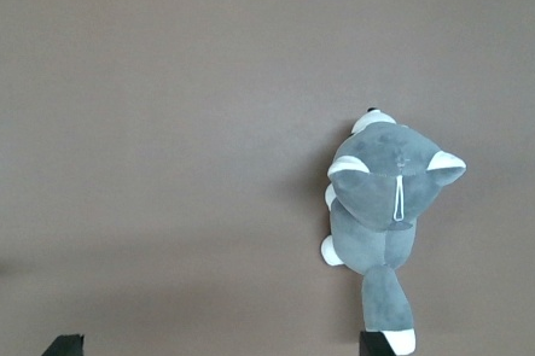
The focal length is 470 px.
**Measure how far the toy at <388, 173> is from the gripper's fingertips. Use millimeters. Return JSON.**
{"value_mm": 344}

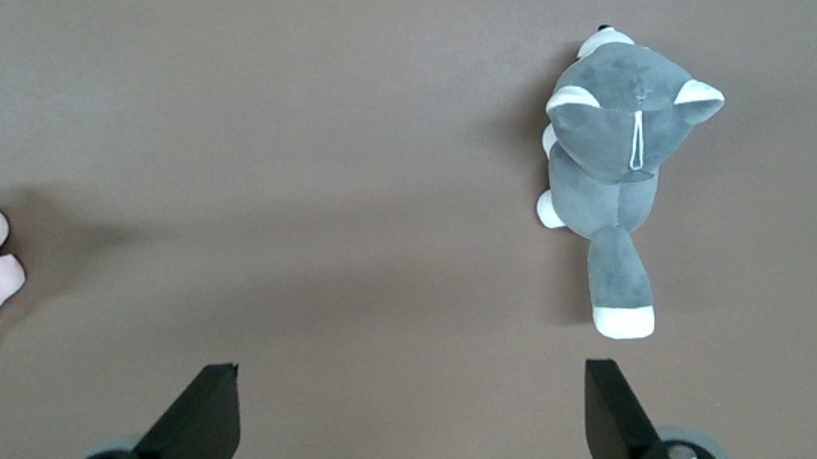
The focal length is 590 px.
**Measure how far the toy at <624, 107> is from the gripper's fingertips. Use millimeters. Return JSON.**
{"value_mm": 343}

